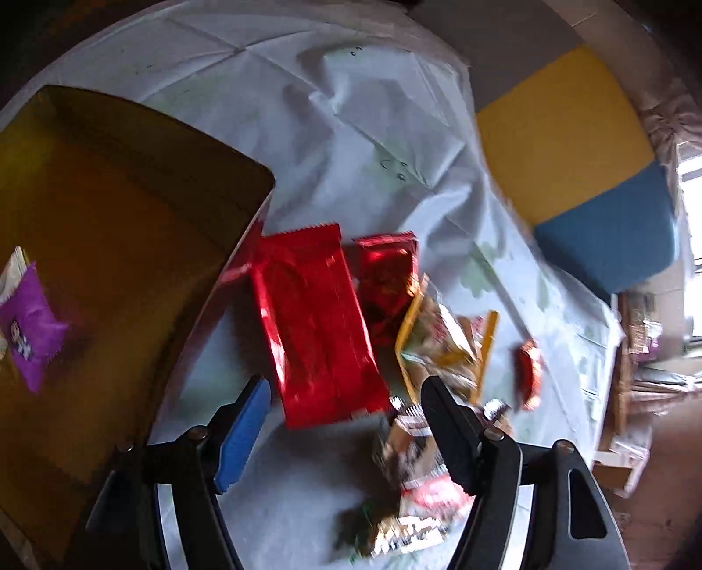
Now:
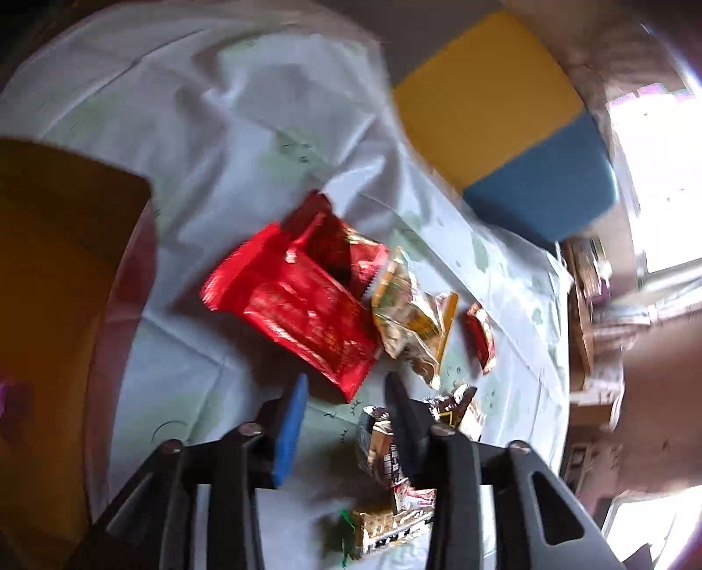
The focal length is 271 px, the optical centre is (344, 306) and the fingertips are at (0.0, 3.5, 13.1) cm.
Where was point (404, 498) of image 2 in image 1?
[410, 504]
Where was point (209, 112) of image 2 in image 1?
[316, 114]
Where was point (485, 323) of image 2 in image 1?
[536, 361]
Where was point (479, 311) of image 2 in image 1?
[532, 348]
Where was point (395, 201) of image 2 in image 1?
[475, 230]
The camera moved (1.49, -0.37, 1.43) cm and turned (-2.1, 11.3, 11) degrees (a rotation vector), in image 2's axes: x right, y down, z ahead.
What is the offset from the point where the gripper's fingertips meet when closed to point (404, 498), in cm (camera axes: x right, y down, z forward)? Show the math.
Match in image 1: (410, 504)
Lens distortion: too large to triangulate
Estimated depth ~ 14.5 cm
Right of the camera ~ 4.0 cm
Down from the camera ~ 12.9 cm
From the fingertips = (right, down, depth) - fingertips = (4.0, 12.9, 14.5) - (0.0, 3.5, 13.1) = (4.0, 9.4, 1.4) cm
Between the fingers? no
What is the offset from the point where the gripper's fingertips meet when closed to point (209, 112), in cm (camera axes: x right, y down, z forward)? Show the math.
Match in image 1: (316, 114)
Lens distortion: too large to triangulate
Estimated depth ~ 14.1 cm
Right of the camera ~ -9.8 cm
Down from the camera ~ -14.2 cm
From the fingertips = (right, down, depth) - fingertips = (-9.8, -14.2, 14.1) - (0.0, 3.5, 13.1) = (-9.8, -17.7, 1.0) cm
Between the fingers? no
